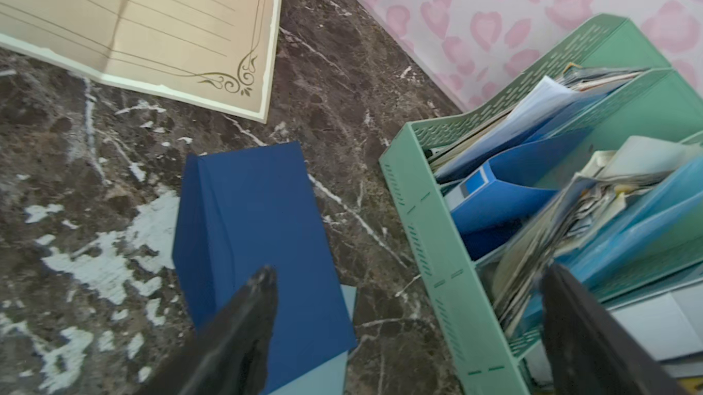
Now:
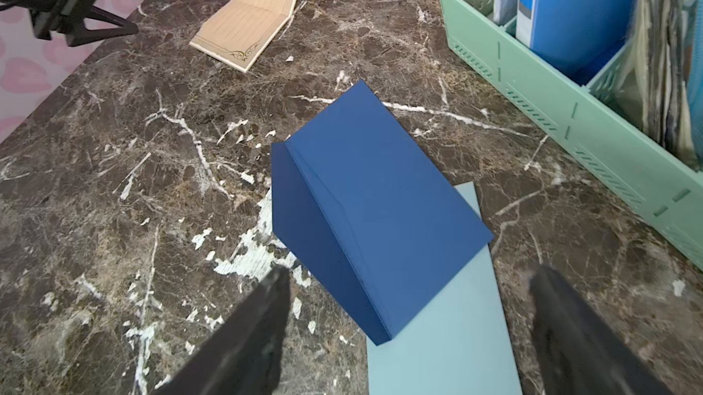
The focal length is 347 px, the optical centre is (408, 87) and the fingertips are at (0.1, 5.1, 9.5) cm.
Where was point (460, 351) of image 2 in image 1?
out of view
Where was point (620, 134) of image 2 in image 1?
[479, 307]
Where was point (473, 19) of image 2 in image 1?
[420, 163]
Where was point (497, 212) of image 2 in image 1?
[364, 324]
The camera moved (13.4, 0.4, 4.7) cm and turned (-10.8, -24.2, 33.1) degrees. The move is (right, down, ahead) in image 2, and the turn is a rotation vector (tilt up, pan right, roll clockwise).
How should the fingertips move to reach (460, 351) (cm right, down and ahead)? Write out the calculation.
Same point in image 1: out of view, so can't triangulate
Estimated depth ≈ 26.0 cm
Right of the camera ≈ 3.9 cm
Down from the camera ≈ 18.4 cm
From the fingertips = (right, down, depth) − fingertips = (3.9, 18.4, 26.0) − (0.1, 5.1, 9.5) = (3.8, 13.3, 16.5) cm
Between the fingers? no
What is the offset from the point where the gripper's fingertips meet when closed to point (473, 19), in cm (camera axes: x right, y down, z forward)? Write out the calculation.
Same point in image 1: (420, 163)
Lens distortion: small
Without the rotation = (420, 163) rotated by (10.8, 24.2, -33.1) degrees = (595, 39)
Parallax in x = 595 − 473 = 122 px
Pixels from centre = 595 − 408 = 187 px
Depth = (focal length × move right − pixels from centre × move ahead) ÷ parallax = (347 × 13.4 − 187 × 4.7) ÷ 122 = (4649.8 − 878.9) ÷ 122 = 3770.9 ÷ 122 = 30.9 cm
Right of the camera ≈ 5.8 cm
Down from the camera ≈ -5.7 cm
From the fingertips = (right, down, depth) − fingertips = (5.8, -5.7, 30.9) − (0.1, 5.1, 9.5) = (5.7, -10.8, 21.4) cm
Between the fingers? no
